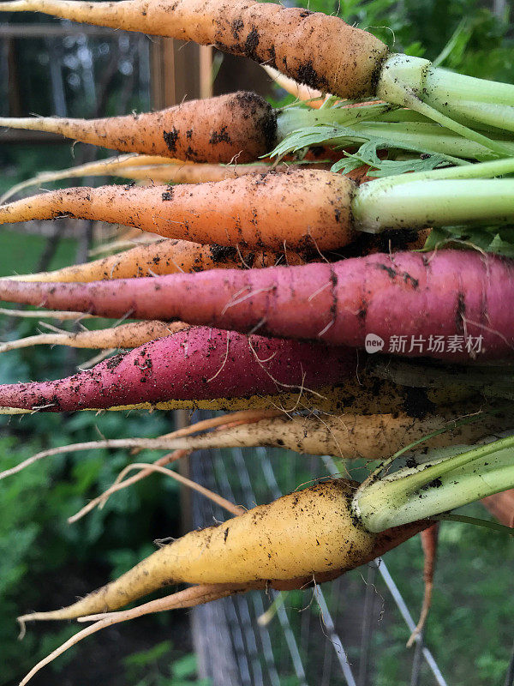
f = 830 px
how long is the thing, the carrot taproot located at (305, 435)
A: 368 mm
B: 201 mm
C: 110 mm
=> B: 201 mm
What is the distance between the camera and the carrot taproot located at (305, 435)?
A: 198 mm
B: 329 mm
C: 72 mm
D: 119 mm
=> B: 329 mm
